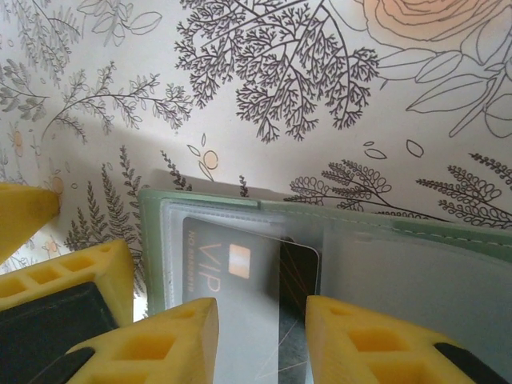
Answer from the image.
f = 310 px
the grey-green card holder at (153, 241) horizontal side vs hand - left
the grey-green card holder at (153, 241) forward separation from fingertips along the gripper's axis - 4.7 centimetres
